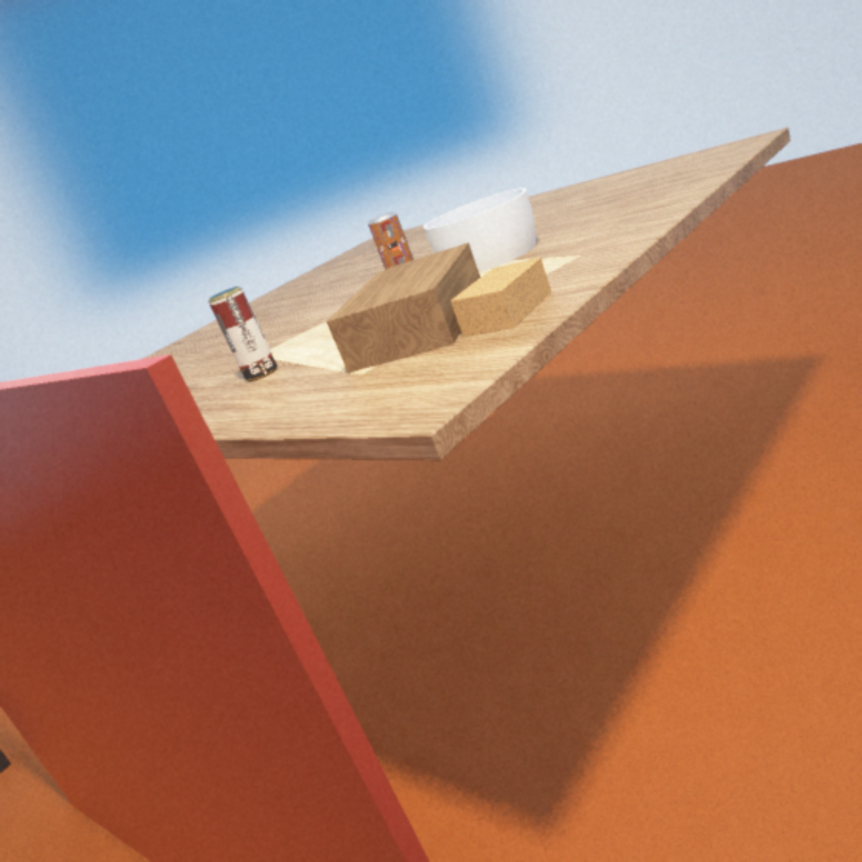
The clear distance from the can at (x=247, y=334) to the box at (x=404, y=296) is 0.164 m.
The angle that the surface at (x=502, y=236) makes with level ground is 84°.
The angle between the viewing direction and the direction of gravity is 69°.
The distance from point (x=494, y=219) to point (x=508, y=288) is 0.362 m.
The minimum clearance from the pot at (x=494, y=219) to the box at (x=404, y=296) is 0.117 m.
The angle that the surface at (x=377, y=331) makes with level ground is 90°.
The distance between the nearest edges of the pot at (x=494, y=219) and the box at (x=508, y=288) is 0.233 m.
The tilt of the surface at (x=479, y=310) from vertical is 0°.
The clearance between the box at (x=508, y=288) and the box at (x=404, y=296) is 0.008 m.
